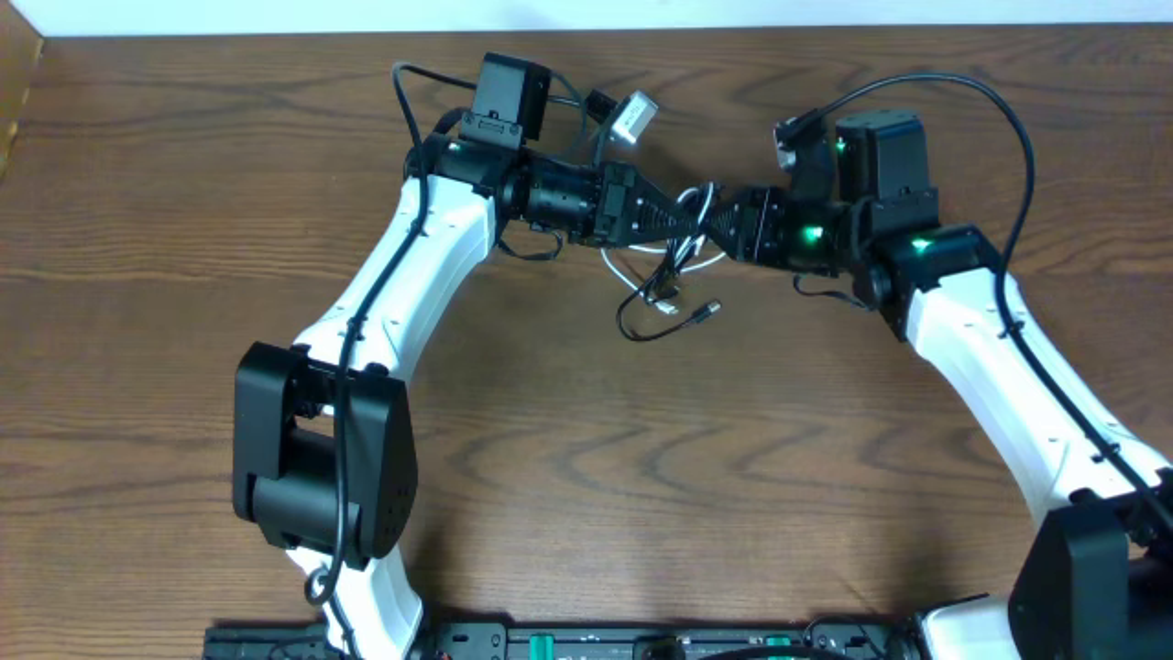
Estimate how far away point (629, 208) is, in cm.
71.4
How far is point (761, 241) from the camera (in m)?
0.696
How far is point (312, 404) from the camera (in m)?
0.510
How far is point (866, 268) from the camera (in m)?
0.590
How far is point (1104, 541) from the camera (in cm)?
40.8
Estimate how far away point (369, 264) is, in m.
0.530
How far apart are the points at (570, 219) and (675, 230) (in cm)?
9.6
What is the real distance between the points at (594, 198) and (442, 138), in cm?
13.7
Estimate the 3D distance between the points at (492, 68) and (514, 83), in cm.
2.1
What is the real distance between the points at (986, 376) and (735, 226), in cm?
33.9
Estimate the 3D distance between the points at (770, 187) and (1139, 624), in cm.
39.7
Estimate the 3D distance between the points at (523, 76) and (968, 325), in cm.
36.7
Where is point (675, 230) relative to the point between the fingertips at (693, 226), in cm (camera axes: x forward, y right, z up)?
-1.2, -1.8, -0.5
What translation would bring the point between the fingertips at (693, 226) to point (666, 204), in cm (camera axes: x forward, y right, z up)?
-1.8, -2.6, 1.7
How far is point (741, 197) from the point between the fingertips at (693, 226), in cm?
4.8
